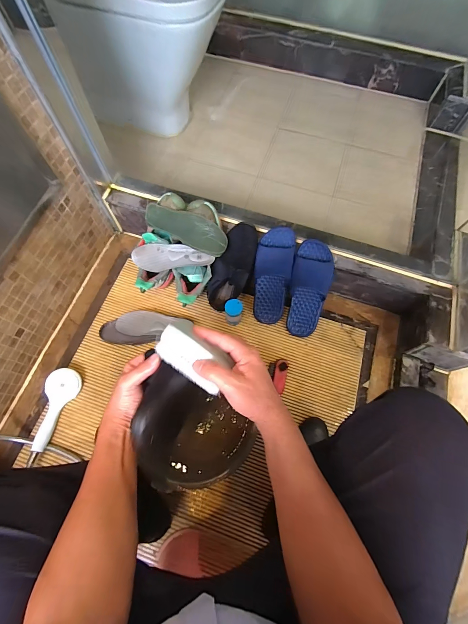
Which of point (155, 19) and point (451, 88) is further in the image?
point (451, 88)

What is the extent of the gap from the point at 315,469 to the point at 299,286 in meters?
0.54

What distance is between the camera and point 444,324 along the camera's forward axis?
744mm

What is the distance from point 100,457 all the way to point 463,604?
0.89 meters

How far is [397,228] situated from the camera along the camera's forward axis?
1037 millimetres

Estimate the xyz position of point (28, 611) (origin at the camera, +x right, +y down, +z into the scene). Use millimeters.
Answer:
(-207, 301, 291)

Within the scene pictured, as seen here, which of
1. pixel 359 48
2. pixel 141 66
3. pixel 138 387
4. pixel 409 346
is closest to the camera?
pixel 138 387

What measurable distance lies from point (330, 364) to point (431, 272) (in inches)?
14.72

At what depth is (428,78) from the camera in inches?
49.59

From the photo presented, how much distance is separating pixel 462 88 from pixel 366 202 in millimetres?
676

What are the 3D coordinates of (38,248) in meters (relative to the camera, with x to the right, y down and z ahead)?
(-0.502, -0.164, 0.741)

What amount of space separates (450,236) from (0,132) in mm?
1145

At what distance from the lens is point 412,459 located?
0.35 m

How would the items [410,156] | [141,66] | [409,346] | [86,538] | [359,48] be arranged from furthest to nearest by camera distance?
[359,48] → [410,156] → [141,66] → [409,346] → [86,538]

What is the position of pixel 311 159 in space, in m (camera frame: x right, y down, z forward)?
(0.321, -0.636, 1.203)

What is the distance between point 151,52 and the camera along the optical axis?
0.92m

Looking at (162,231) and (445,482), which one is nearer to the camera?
(445,482)

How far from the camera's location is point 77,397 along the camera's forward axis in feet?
2.63

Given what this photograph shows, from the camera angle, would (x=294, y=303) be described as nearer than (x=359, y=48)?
Yes

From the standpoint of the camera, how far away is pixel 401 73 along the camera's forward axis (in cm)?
128.1

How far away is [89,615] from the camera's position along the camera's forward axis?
0.29m

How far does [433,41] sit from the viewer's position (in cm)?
124.7

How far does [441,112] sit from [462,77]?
0.17 metres
